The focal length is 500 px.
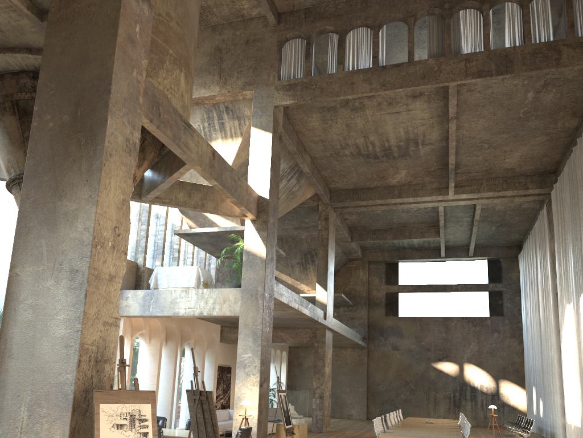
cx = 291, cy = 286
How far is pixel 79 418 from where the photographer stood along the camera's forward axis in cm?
514

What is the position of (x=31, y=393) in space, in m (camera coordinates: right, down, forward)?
(-2.72, 1.11, 5.22)

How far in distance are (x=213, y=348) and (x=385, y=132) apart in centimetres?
1000

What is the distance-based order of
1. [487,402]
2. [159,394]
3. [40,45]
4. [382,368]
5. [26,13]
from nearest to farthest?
[26,13], [40,45], [159,394], [487,402], [382,368]

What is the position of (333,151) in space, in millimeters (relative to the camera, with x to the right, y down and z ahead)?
(1397, -4511, 16704)

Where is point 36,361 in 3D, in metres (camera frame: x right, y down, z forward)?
(-2.70, 0.79, 5.28)

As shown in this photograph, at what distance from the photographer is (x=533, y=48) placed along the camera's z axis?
11.3 metres

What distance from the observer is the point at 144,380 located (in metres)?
15.4

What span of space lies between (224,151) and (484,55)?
23.8 feet

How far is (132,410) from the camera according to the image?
520 centimetres

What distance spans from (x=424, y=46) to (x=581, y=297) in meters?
10.2

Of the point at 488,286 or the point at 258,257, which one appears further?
the point at 488,286

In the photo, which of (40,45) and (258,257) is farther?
(258,257)

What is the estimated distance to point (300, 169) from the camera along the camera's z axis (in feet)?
58.5

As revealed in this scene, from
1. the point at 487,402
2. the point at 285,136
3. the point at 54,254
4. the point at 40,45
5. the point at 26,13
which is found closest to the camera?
the point at 54,254

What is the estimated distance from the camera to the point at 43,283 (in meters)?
5.46

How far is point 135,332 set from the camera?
578 inches

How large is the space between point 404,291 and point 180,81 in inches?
821

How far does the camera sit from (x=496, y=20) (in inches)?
645

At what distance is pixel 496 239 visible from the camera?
25417mm

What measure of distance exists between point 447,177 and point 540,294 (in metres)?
6.32

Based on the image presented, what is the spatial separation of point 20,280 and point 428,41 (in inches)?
443

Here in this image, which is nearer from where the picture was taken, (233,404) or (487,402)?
(233,404)
